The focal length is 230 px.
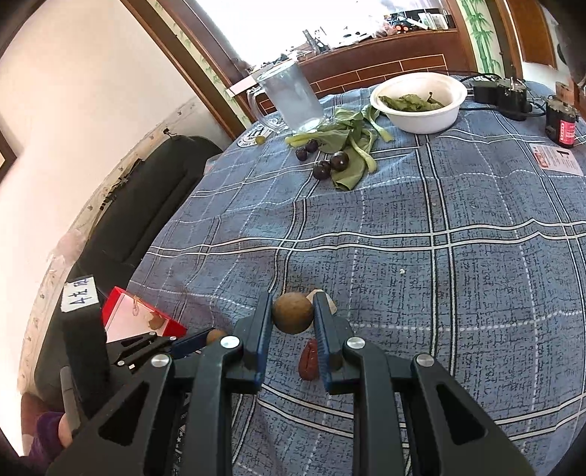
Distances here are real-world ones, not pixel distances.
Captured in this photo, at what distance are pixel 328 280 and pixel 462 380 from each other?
0.140 meters

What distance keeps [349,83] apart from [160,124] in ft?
3.891

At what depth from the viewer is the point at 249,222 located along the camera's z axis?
0.303 meters

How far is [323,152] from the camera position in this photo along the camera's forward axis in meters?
0.342

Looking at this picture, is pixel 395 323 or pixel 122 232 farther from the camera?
pixel 122 232

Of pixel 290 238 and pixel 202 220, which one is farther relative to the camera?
pixel 202 220

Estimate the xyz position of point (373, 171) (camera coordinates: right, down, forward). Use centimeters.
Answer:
(9.7, -8.1, 25.8)

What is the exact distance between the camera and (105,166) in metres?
0.945

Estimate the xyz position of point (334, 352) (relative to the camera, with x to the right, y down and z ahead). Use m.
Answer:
(0.015, 0.040, 0.072)

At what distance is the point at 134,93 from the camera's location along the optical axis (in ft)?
3.229

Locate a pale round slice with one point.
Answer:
[332,305]

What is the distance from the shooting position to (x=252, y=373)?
0.066 meters

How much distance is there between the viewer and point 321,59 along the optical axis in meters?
0.774

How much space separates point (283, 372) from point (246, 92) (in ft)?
4.207

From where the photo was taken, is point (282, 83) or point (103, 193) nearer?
point (282, 83)

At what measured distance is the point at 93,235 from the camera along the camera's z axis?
0.807 metres

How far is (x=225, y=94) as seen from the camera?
1273 mm

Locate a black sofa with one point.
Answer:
(144, 190)

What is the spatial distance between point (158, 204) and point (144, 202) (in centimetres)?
7.7

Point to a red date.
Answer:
(308, 360)
